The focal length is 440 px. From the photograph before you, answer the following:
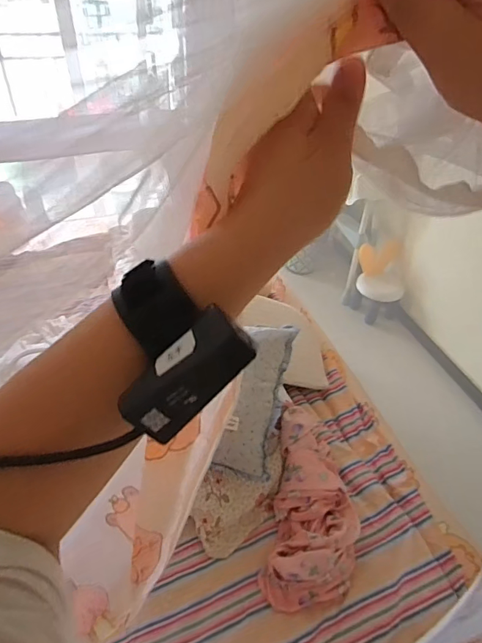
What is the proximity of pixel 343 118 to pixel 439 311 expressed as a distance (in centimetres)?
247.9

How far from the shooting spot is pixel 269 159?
0.234m

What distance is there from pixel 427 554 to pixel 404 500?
0.140m

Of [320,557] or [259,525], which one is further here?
[259,525]

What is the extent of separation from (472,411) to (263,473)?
5.692 feet

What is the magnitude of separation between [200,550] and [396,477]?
0.563 meters

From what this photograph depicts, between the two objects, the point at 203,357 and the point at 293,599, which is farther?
the point at 293,599

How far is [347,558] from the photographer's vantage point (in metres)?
1.017

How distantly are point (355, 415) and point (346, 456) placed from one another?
0.513 ft

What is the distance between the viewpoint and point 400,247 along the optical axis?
253.9cm

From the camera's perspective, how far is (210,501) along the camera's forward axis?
1076 mm

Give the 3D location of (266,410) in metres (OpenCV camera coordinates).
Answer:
(0.067, 0.230, 1.140)

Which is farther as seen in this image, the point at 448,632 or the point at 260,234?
the point at 448,632

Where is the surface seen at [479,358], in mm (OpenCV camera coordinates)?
(1246, 191, 2294)

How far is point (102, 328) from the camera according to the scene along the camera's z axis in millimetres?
241

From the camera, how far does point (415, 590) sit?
0.993 metres

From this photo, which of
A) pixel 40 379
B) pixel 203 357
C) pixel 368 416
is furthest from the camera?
pixel 368 416

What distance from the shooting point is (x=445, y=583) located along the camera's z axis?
1.016 m

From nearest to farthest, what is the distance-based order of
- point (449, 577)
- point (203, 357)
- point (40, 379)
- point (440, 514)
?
point (203, 357) < point (40, 379) < point (449, 577) < point (440, 514)

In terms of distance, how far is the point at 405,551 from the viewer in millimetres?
1071

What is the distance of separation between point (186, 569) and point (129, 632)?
0.538ft

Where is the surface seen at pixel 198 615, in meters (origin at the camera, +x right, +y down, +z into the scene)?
(-0.094, 0.651, 0.975)

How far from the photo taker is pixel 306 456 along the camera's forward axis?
1117 millimetres
